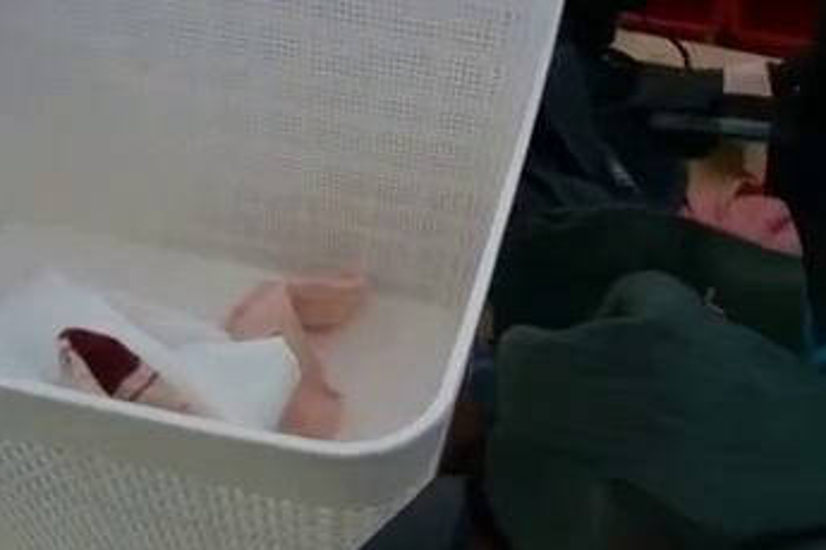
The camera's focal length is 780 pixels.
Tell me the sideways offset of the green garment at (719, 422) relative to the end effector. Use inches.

2.5 to the right

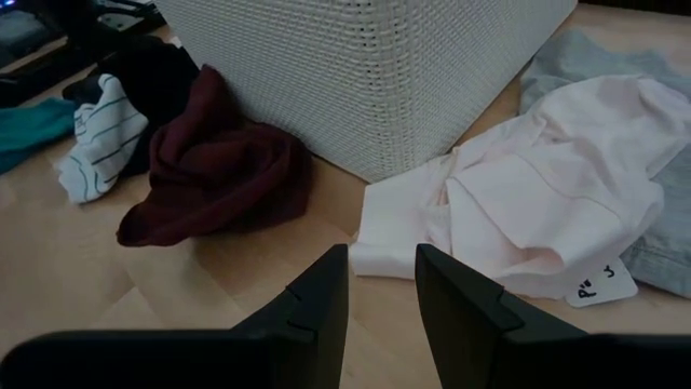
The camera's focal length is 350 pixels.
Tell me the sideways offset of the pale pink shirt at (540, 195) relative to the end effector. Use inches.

4.2 to the right

